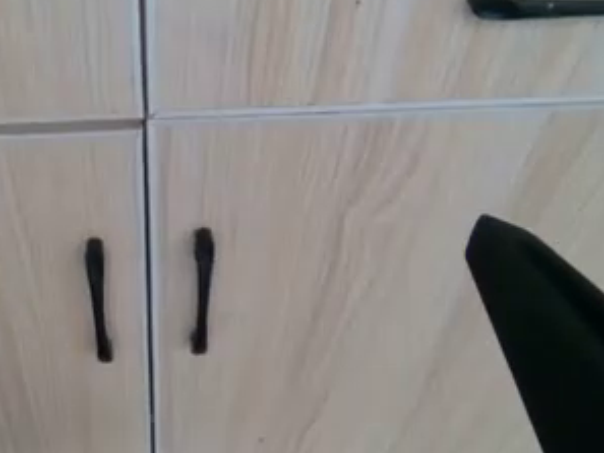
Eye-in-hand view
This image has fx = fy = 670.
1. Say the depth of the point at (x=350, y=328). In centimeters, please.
Looks like 61.2 cm.
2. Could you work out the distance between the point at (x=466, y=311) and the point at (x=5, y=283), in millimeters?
They're about 400 mm apart.
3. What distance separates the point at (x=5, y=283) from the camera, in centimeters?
Maybe 46.0 cm.
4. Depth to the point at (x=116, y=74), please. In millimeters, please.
About 354 mm from the camera.
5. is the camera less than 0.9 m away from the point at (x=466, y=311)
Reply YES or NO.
YES.
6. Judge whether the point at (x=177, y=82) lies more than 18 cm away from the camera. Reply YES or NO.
YES.
